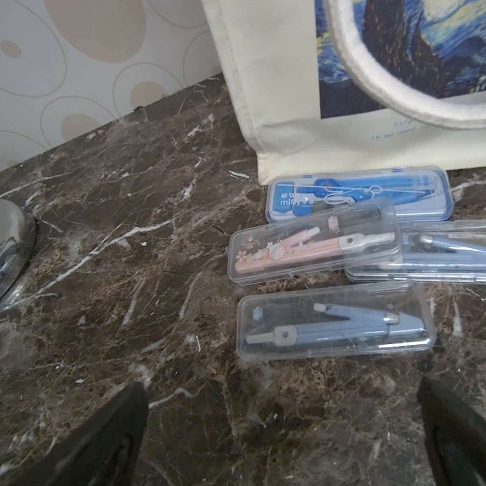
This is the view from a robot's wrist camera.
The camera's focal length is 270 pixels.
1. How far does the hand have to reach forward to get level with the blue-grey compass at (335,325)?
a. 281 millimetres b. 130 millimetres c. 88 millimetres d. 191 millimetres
c.
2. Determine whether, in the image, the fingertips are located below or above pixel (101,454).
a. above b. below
a.
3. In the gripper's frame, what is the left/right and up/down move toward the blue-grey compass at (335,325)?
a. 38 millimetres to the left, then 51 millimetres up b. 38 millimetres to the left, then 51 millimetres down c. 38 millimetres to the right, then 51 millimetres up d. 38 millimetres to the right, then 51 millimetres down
d.
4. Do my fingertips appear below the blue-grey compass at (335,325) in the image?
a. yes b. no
a.
